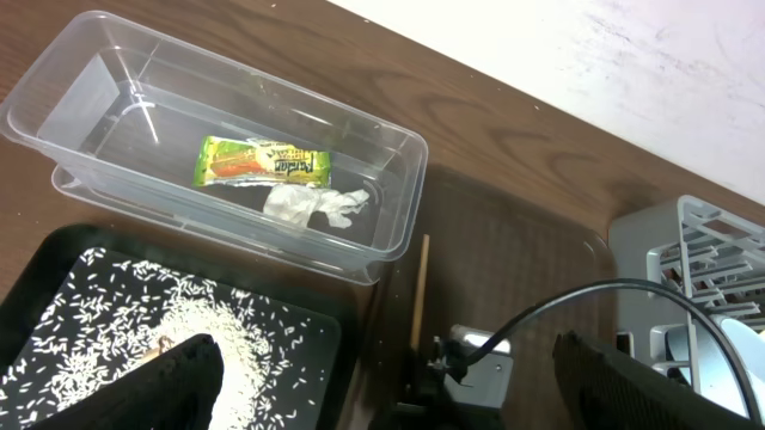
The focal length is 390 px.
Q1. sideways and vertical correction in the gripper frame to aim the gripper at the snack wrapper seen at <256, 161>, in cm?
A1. Left 13.6 cm; down 5.7 cm.

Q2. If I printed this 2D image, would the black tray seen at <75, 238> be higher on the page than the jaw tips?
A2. Yes.

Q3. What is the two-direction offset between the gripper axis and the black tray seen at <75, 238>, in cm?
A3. Left 27.8 cm; down 9.8 cm.

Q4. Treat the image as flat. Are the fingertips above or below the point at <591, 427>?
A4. Above.

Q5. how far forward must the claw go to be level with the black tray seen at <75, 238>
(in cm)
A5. About 22.9 cm.

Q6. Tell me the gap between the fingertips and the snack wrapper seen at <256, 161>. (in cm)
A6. About 35.3 cm.

